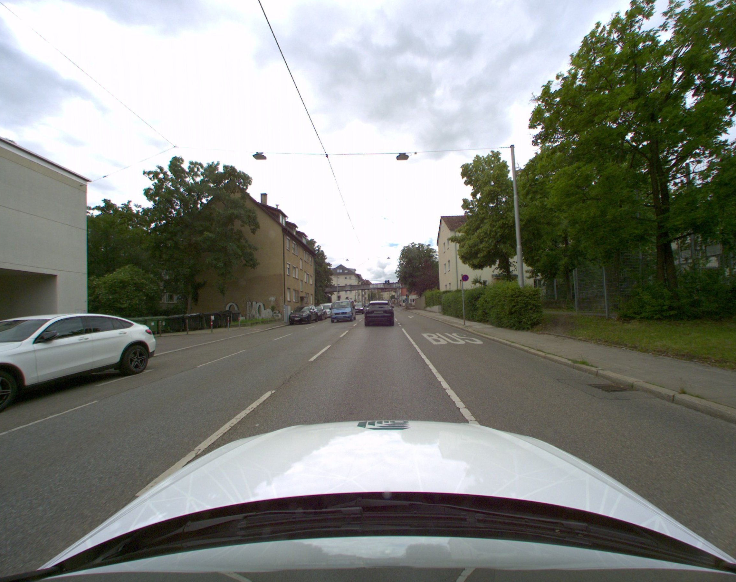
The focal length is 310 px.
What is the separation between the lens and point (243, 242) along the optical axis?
1330 inches

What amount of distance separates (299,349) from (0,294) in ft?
64.9

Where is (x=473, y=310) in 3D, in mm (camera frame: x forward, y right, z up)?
(20353, 6993, -1274)

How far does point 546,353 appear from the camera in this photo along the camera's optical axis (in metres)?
7.96

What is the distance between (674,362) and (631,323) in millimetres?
5375

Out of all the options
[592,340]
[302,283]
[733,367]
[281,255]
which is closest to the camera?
[733,367]

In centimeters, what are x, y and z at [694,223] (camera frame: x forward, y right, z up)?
(895, 963, 195)

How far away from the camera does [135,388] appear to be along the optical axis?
248 inches

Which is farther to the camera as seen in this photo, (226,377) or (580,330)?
(580,330)

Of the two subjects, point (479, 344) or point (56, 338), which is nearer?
point (56, 338)

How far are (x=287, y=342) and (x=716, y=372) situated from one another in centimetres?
1270

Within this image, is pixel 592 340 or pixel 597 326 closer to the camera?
pixel 592 340

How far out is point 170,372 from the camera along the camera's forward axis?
8112 millimetres

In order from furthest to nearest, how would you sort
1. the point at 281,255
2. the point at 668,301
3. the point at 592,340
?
the point at 281,255
the point at 668,301
the point at 592,340

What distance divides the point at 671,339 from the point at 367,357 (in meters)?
7.61

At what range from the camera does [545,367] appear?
6.72 m

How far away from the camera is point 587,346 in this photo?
27.4ft

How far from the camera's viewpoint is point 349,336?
14.3 meters

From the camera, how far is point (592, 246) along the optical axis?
43.2 ft

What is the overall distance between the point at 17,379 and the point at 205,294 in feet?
99.2

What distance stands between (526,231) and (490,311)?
28.0 ft

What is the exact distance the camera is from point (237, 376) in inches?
271

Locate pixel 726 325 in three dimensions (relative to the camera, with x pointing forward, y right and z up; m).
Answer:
(8.50, 10.20, -0.98)
